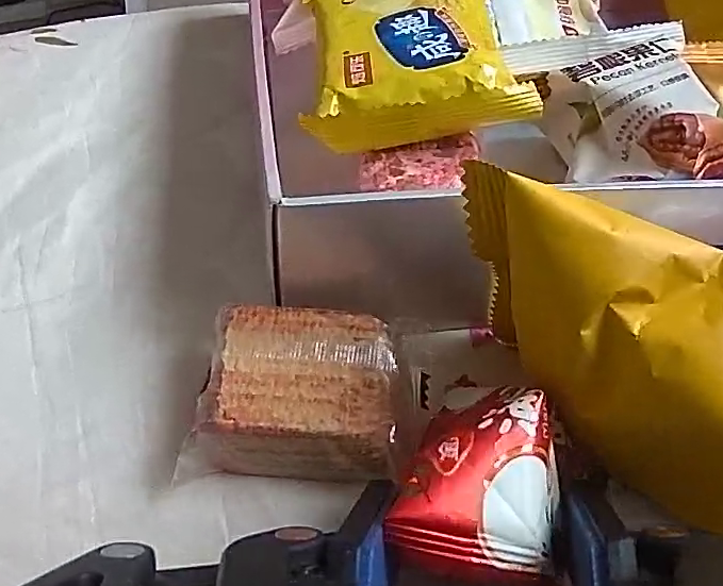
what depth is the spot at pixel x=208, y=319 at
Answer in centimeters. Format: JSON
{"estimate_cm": 21}
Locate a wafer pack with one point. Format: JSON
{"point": [300, 390]}
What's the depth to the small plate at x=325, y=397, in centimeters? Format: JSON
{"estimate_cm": null}
